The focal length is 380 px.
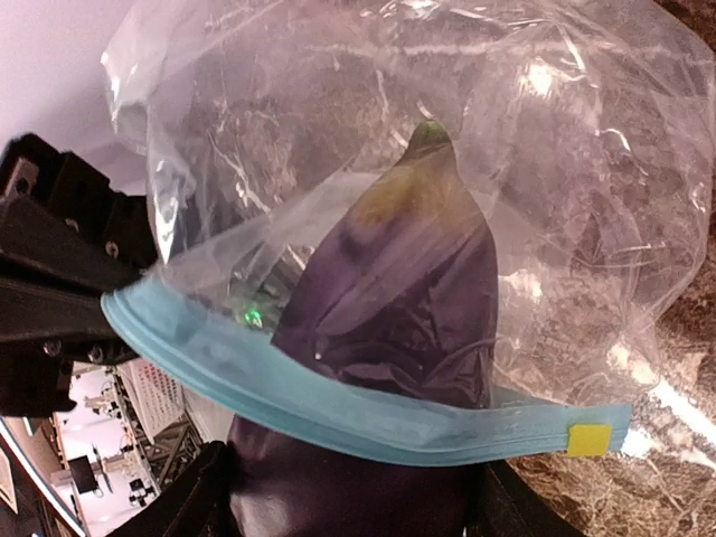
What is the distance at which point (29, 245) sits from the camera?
0.266 feet

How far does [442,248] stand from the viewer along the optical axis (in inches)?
3.00

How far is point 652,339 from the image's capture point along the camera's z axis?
0.128 meters

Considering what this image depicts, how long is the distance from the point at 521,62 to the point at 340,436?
6.99 inches

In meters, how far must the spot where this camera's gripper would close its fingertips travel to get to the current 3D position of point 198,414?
0.700

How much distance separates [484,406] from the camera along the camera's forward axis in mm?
77

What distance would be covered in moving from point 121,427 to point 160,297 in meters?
4.205

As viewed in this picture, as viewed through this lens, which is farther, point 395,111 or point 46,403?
point 395,111

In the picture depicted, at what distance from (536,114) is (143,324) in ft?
0.575

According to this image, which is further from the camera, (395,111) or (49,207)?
(395,111)

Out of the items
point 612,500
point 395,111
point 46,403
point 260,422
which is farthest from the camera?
point 395,111

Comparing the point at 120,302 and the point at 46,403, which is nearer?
the point at 120,302

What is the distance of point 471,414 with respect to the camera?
0.240ft

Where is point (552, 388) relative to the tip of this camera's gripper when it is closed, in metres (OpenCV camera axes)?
(0.103, 0.008, 0.075)

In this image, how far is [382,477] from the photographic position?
0.068 m

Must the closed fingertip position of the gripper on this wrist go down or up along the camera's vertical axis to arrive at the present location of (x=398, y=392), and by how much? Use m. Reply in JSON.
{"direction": "up", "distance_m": 0.028}

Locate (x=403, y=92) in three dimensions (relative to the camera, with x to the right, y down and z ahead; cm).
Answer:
(3.3, -10.6, 21.2)

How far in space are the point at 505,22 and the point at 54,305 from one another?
0.711ft

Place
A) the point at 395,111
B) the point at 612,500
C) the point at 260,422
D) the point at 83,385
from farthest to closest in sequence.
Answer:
the point at 83,385
the point at 395,111
the point at 612,500
the point at 260,422

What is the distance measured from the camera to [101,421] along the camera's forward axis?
3.192 metres

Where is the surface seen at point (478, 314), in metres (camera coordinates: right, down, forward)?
(0.027, 0.010, 0.077)

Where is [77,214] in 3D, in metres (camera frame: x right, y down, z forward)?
(-0.110, -0.022, 0.129)

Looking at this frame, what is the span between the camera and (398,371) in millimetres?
72

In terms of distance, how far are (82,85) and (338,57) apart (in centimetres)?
40.0

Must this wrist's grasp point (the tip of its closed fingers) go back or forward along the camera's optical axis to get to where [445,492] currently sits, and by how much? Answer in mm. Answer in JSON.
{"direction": "back", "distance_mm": 22}

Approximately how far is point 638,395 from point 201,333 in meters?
0.179

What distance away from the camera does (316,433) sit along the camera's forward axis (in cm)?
6.6
